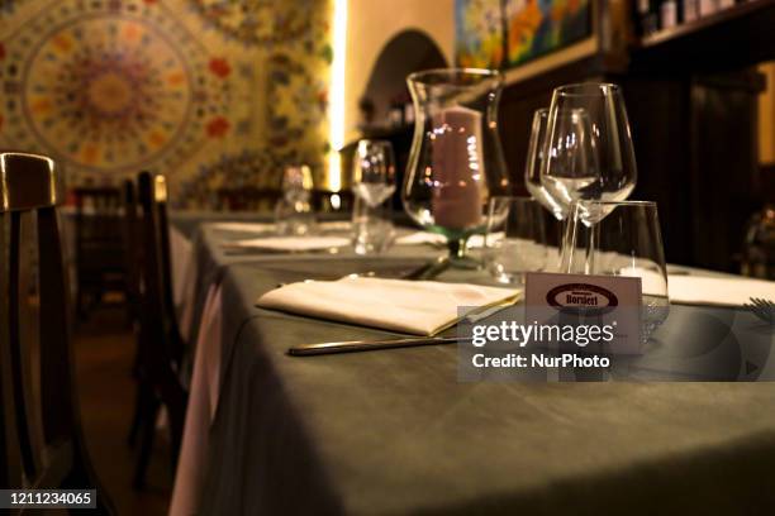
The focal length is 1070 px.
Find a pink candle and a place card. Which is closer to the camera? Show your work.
Pink candle: at (457, 168), depth ≈ 124.6 cm
Place card: at (588, 309), depth ≈ 80.6 cm
Compare the depths: 80.6 < 124.6
Answer: place card
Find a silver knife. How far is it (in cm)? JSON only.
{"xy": [369, 345], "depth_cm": 81.6}
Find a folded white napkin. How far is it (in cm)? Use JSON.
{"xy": [386, 302], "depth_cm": 93.9}
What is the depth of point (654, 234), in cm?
85.6
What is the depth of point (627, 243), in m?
0.85
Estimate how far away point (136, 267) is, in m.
1.69
